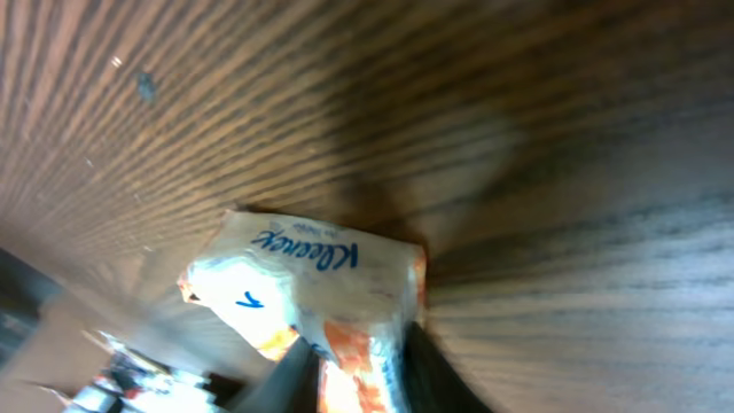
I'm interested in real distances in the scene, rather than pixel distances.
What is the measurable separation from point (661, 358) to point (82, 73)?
0.455 feet

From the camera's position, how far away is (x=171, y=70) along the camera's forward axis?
7.1cm

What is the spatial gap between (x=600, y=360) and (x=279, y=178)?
0.083 m

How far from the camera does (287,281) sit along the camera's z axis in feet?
0.250

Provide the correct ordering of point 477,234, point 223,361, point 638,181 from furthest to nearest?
point 223,361
point 477,234
point 638,181

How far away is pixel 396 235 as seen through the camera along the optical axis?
0.267 feet

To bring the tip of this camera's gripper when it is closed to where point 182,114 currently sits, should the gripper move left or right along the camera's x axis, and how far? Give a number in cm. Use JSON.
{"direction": "left", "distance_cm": 3.9}

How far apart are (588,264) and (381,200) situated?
3.9 centimetres

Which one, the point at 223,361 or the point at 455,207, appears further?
the point at 223,361

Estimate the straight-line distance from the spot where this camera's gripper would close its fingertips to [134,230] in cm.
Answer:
11.4

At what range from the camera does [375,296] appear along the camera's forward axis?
0.234 feet

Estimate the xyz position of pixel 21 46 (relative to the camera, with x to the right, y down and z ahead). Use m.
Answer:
(-0.080, -0.037, 0.086)

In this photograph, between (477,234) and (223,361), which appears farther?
(223,361)

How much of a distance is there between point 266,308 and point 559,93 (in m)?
0.068

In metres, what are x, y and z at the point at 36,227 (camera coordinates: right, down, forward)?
(-0.206, 0.014, 0.232)

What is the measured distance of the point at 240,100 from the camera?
69 millimetres

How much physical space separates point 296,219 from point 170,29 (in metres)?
0.046

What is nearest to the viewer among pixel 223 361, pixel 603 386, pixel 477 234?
pixel 477 234

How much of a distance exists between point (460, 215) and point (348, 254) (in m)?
0.025

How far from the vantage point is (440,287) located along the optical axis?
0.290 ft

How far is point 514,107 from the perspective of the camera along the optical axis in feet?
0.162

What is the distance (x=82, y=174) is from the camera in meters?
0.132

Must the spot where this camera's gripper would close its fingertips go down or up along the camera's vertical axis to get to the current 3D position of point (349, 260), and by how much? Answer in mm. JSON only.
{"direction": "up", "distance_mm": 23}

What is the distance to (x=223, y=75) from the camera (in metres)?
0.066

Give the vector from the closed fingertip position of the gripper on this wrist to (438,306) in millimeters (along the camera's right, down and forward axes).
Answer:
(19, -9, 1)

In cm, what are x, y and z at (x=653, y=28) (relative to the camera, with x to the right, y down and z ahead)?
(3.0, -1.8, 3.8)

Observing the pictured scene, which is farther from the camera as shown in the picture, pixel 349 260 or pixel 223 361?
pixel 223 361
